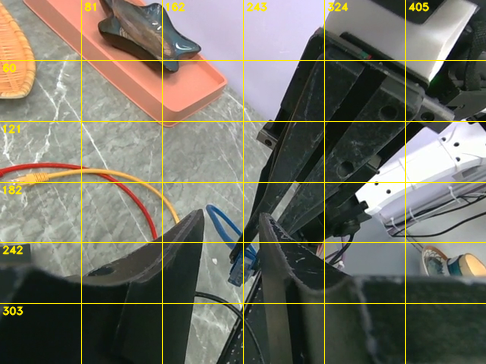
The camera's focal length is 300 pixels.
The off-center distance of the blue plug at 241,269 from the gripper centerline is 0.6 cm to the right.
